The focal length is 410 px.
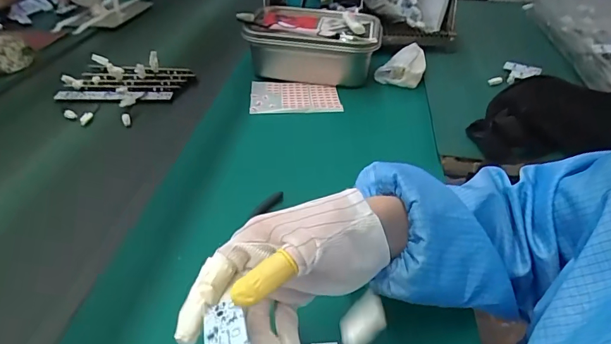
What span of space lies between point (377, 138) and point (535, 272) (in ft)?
1.22

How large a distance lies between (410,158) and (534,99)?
220 mm

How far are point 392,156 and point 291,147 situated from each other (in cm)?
18.2

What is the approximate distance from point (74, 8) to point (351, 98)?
844 mm

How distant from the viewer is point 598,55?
715mm

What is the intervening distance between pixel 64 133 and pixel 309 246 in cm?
58.5

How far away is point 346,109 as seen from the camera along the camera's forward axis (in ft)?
2.29

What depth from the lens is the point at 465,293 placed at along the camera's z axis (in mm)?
329

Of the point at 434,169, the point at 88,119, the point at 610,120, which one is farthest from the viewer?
the point at 434,169

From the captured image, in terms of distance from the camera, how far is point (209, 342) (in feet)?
0.74

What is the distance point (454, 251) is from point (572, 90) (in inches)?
15.52

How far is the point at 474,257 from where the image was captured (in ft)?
1.08

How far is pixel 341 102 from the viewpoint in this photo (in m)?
0.71

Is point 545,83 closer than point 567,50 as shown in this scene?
Yes

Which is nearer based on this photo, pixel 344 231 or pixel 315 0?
pixel 344 231

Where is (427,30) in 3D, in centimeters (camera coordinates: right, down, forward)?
(26.3, -30.4, 86.8)

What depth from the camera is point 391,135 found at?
0.70m

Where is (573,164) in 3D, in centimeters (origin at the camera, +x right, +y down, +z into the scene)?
(24.1, -0.7, 35.7)

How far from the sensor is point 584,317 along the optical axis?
24.0 centimetres

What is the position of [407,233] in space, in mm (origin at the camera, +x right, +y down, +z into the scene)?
(80, 48, 316)

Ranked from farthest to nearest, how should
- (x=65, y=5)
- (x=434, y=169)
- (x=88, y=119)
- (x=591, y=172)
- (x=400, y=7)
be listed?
(x=65, y=5), (x=400, y=7), (x=434, y=169), (x=88, y=119), (x=591, y=172)

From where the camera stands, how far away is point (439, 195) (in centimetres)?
32.5
